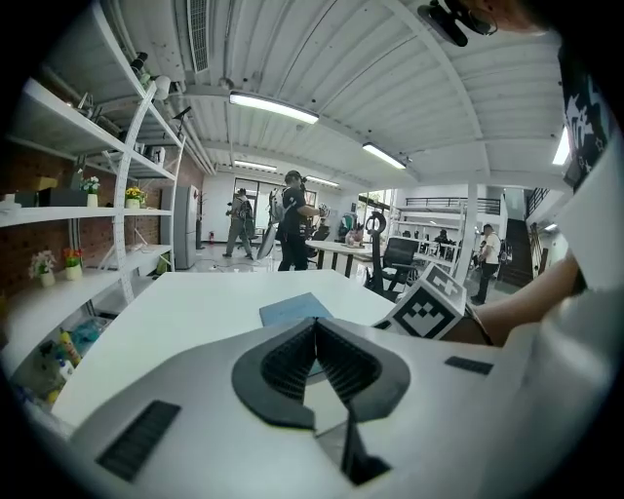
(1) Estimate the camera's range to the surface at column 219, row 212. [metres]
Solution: I'd say 4.519 m.
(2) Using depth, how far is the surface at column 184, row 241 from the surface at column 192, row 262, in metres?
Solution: Estimated: 0.495 m.
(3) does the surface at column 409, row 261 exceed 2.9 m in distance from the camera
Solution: no
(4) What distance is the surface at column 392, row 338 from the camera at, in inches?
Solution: 2.8 in from the camera.
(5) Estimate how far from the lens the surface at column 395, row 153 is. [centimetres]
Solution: The depth is 267.3 cm.
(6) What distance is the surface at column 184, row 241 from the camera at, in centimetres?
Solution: Maybe 205.8 cm.
